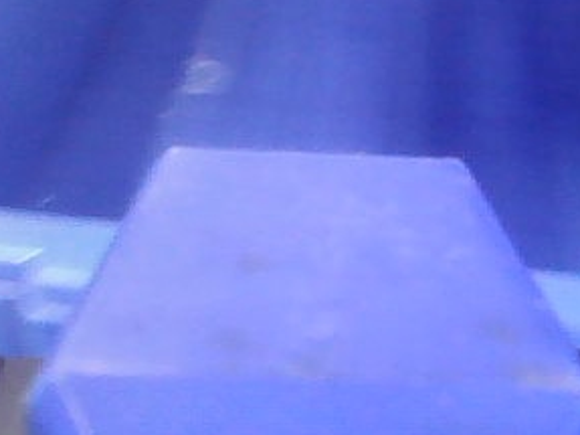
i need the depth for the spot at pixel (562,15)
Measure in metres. 0.668 metres
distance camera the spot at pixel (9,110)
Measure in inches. 19.3 inches
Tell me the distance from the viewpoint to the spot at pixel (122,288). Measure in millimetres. 85 millimetres
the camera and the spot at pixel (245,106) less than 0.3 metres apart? no
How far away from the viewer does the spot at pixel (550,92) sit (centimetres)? 60.4 centimetres
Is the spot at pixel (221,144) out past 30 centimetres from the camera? yes
